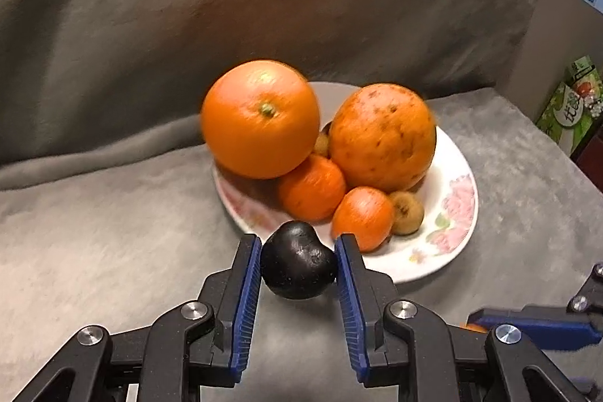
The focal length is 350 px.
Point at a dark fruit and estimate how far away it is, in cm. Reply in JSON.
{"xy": [298, 260], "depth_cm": 11.0}
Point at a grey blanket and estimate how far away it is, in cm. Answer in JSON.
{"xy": [50, 260], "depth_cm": 15.8}
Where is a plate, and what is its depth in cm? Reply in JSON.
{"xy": [453, 232], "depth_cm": 19.5}
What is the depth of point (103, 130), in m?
0.22
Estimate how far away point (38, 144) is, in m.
0.20
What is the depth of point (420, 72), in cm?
33.7
